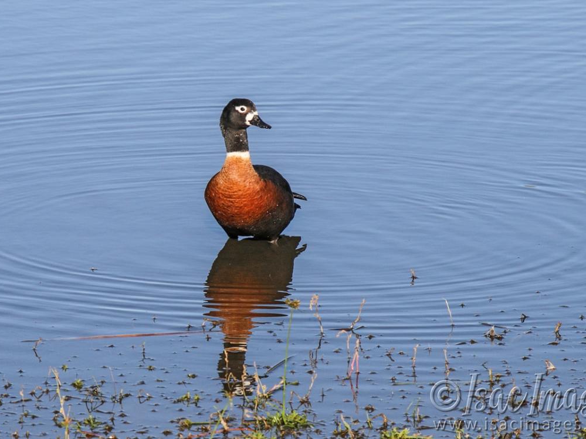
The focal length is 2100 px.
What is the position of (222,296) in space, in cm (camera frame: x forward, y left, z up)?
(1807, 61, -67)

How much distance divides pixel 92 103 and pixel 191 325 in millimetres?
13584

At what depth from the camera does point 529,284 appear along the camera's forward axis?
18.2 m

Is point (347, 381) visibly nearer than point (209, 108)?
Yes

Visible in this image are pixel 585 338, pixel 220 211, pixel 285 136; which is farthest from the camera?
pixel 285 136

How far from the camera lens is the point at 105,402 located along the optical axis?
13.3 meters

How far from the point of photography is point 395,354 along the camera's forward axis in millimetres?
15121

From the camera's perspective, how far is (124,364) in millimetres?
14796

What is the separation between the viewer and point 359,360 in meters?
14.9

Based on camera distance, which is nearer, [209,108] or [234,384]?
[234,384]

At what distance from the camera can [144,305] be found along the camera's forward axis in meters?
17.4

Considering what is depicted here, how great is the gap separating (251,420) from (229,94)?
17.5m

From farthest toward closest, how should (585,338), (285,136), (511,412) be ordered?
1. (285,136)
2. (585,338)
3. (511,412)

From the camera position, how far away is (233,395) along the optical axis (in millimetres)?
13542

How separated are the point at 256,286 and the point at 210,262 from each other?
1.31 m

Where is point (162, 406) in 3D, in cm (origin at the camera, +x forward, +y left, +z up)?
(1322, 83, -118)

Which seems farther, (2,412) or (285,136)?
(285,136)

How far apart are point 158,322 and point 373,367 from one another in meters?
2.55

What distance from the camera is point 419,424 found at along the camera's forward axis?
12.6 meters

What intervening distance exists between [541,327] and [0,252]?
6134 millimetres

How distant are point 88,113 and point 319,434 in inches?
680

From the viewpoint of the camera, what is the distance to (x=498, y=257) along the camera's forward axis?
19.6 meters

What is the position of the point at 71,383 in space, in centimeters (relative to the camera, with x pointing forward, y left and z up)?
(1397, 148, -109)
